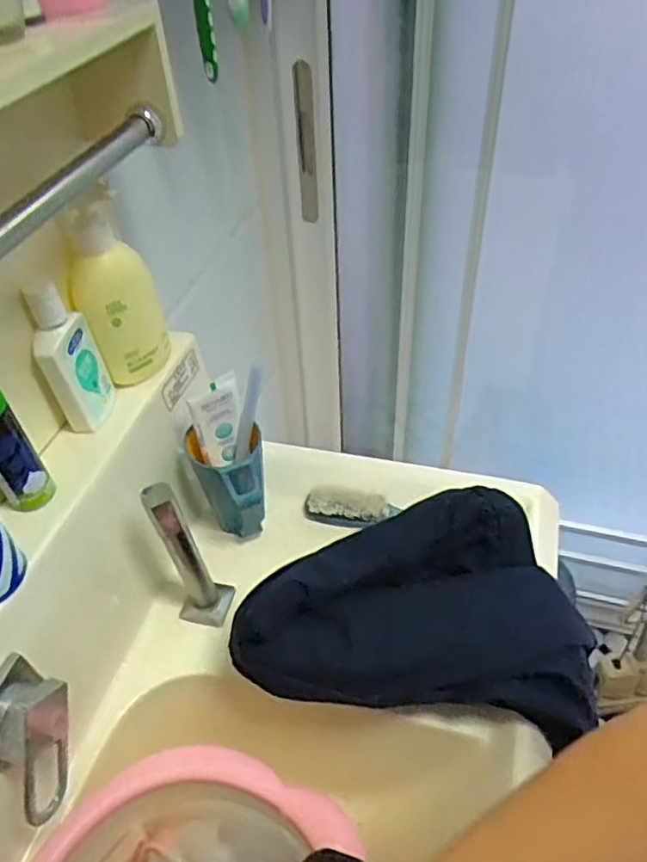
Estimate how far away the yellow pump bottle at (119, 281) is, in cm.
54.1
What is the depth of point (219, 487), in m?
0.59
